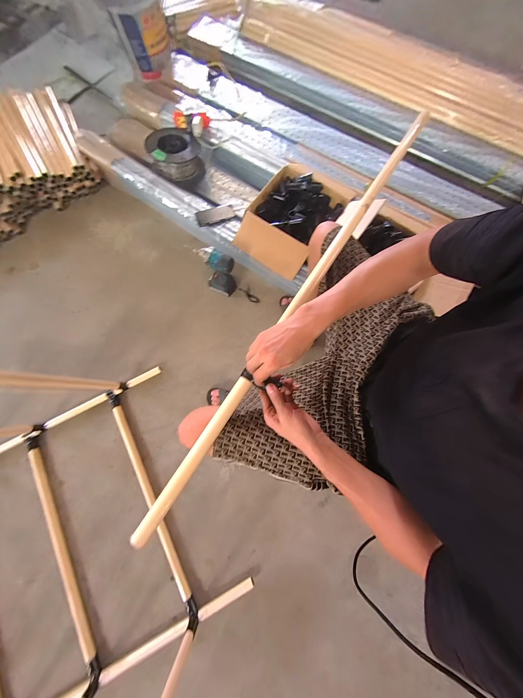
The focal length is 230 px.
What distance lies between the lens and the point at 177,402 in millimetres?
949

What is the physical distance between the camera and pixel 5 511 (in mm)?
896

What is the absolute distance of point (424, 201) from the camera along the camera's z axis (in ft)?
3.528

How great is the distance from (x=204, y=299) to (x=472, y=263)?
917 mm

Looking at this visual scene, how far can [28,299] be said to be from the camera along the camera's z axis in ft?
3.490

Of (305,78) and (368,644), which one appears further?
(305,78)

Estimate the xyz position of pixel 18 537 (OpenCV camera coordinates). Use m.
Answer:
(-0.942, 0.731, 0.886)

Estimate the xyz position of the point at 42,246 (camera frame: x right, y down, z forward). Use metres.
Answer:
(-1.075, -0.501, 1.123)

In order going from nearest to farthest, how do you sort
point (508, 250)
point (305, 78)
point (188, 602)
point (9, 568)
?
point (508, 250), point (188, 602), point (9, 568), point (305, 78)

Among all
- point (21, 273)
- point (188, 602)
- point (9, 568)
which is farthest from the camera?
point (21, 273)

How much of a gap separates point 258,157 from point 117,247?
77.9 centimetres

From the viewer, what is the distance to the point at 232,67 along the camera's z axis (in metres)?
1.307

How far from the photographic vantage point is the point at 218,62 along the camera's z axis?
134.4 cm

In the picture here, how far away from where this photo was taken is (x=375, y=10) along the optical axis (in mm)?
1528

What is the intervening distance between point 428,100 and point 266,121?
865 mm

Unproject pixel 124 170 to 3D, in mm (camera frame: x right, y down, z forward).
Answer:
(-607, -792, 1017)

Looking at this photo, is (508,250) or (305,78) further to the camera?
(305,78)

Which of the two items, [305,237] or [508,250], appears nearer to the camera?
[508,250]

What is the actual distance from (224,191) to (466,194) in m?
1.129

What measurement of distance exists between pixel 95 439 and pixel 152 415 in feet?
0.745

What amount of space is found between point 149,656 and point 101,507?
19.83 inches

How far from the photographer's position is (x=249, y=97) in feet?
3.898

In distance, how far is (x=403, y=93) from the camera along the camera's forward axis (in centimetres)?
120.3
